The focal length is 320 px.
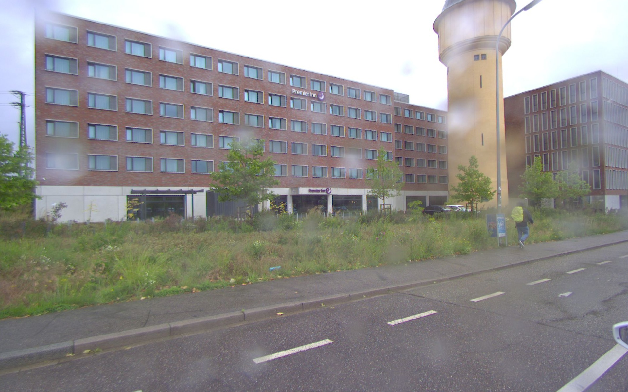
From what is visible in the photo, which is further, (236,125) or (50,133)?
(236,125)

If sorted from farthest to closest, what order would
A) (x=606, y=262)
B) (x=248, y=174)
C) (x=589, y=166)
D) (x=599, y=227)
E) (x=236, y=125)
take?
(x=589, y=166), (x=236, y=125), (x=599, y=227), (x=248, y=174), (x=606, y=262)

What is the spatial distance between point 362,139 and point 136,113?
31.1m

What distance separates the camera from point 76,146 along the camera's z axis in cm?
3168

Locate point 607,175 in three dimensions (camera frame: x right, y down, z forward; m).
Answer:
(45.62, -3.39, 50.48)

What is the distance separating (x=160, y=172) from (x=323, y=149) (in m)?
21.9

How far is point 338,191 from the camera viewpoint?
48087 millimetres

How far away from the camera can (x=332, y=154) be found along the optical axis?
4765 centimetres

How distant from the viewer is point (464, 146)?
5187cm

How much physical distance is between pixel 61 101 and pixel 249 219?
90.9ft

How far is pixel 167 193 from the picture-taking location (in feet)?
118

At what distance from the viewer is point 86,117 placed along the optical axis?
32.1 metres

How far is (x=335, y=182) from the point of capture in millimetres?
47839

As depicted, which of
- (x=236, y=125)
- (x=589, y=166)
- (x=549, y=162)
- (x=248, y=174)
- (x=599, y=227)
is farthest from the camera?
(x=549, y=162)

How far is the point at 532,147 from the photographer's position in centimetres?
5718

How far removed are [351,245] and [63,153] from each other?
34099 millimetres

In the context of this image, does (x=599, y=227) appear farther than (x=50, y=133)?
No

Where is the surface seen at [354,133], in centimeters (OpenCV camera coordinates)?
(592, -964, 5000)

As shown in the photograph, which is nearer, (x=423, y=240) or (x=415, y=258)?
(x=415, y=258)

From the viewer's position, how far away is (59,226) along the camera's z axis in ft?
43.4

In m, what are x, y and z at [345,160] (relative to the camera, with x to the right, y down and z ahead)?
(4.42, -5.58, 49.02)

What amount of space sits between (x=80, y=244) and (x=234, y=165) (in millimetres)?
7523

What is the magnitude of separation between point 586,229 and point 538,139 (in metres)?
46.1
